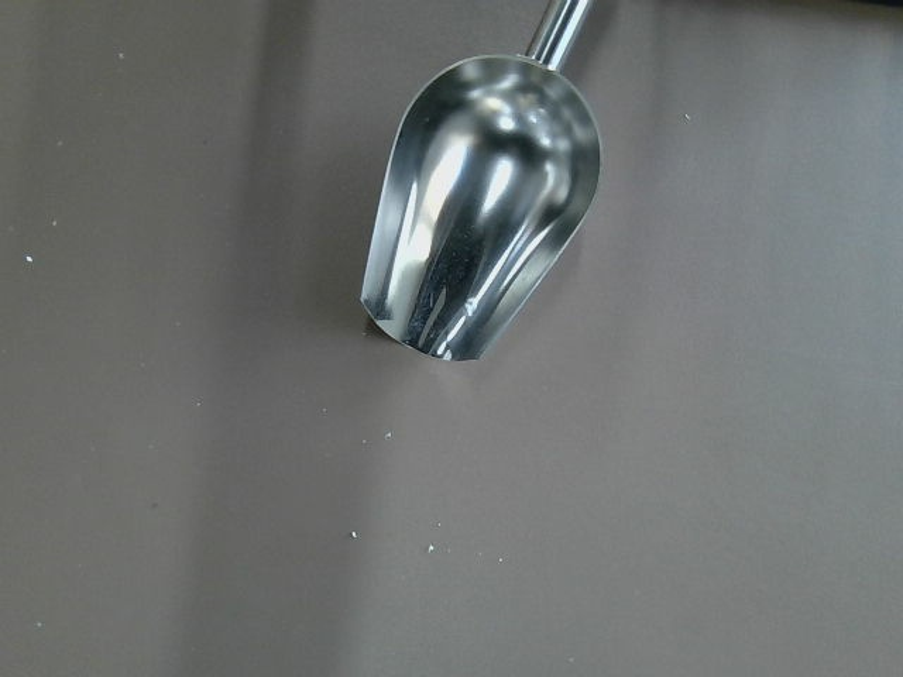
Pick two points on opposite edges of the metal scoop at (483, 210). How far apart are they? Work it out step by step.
Physical size: about 14.3 cm
Edges: (447, 358), (522, 57)
Size in pixels = sqrt((522 - 447)^2 + (358 - 57)^2) = 310 px
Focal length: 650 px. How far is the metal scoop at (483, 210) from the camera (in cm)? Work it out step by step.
Depth = focal length * physical size / size in pixels = 650 * 14.3 / 310 = 30.0 cm
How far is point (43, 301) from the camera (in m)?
0.344
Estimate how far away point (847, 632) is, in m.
0.333
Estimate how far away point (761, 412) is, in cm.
33.5
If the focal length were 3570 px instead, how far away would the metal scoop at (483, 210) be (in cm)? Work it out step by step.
Depth = focal length * physical size / size in pixels = 3570 * 14.3 / 310 = 164.7 cm
